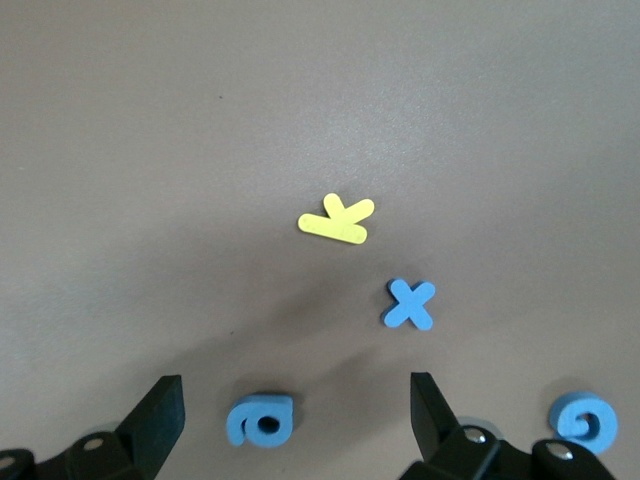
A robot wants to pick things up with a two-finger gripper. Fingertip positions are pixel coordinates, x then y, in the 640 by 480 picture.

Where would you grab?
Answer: [[324, 258], [346, 172]]

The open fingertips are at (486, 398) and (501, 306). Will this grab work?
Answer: No

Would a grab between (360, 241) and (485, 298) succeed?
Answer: No

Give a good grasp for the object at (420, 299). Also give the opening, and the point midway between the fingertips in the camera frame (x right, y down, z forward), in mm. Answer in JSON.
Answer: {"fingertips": [[408, 340], [411, 263]], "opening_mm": 39, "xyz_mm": [44, 30, 194]}

